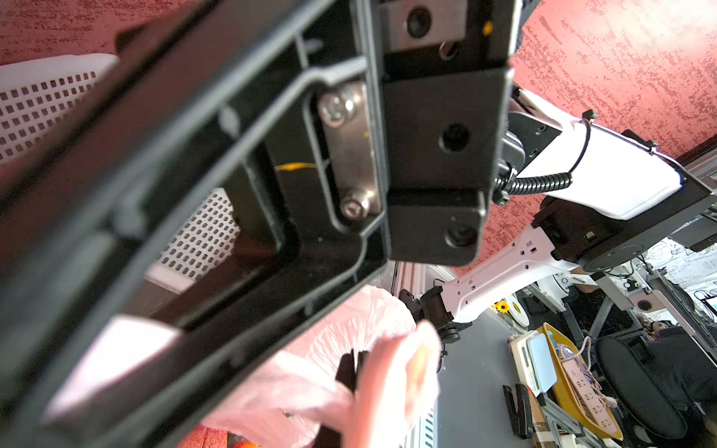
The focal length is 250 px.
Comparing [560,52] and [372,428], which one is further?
[560,52]

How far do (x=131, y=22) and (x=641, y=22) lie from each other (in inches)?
36.56

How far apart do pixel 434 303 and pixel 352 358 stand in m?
0.413

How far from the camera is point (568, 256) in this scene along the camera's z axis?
31.1 centimetres

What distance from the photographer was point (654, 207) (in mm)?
248

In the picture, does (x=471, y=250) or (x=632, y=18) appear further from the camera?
(x=632, y=18)

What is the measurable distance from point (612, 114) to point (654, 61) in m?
0.092

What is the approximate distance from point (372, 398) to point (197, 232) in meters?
0.426

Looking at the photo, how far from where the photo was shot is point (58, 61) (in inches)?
12.41

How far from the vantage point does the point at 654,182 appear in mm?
228

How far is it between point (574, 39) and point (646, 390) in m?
1.271

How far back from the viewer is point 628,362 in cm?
104.7

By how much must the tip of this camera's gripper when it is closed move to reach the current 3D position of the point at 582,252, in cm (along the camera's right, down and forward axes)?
(27.1, -1.7, 20.5)

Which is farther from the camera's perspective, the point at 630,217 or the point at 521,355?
the point at 521,355

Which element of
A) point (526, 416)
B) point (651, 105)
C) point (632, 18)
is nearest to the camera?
point (632, 18)

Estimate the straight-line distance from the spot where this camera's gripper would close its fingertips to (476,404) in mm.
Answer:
630

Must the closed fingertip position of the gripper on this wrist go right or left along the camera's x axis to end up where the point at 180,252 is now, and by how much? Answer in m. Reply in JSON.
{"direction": "left", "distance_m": 0.260}

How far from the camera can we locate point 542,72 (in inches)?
20.17

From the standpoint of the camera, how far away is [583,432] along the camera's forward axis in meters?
0.719

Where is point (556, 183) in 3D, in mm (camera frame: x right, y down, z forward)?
(154, -28, 192)

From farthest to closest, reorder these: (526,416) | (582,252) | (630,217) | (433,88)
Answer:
(526,416), (582,252), (630,217), (433,88)

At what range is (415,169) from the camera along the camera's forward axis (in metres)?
0.067

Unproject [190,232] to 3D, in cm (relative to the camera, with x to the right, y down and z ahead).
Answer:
(-26.0, 1.6, 39.6)

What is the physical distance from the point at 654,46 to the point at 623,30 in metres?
0.065

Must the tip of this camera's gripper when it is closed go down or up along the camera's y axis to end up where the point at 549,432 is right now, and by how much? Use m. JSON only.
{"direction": "down", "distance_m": 0.420}

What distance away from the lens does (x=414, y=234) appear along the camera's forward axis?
7.1 centimetres

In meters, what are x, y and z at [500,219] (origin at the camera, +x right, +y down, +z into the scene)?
(0.400, -0.007, 0.694)
